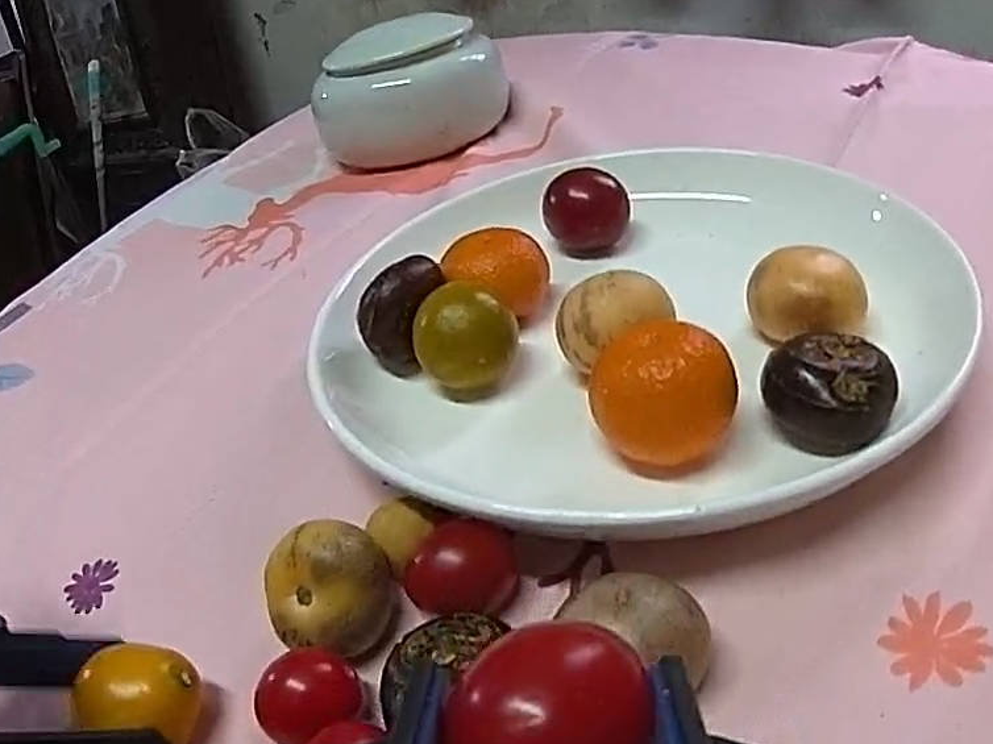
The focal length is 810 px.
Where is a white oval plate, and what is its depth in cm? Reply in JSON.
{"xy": [523, 454], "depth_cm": 27.6}
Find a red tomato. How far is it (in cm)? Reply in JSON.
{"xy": [545, 727], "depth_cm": 10.6}
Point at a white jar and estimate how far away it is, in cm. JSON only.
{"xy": [406, 91], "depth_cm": 47.1}
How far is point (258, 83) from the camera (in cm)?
142.8
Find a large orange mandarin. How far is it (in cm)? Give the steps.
Location: (663, 389)
Opposite edges: (589, 395), (738, 395)
Size in the image = 738 − 589 = 149 px
True size ≈ 4.5 cm
Distance from the camera = focal length × true size ÷ size in the image = 810 × 4.5 ÷ 149 = 24.5 cm
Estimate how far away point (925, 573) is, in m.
0.219
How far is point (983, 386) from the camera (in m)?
0.270
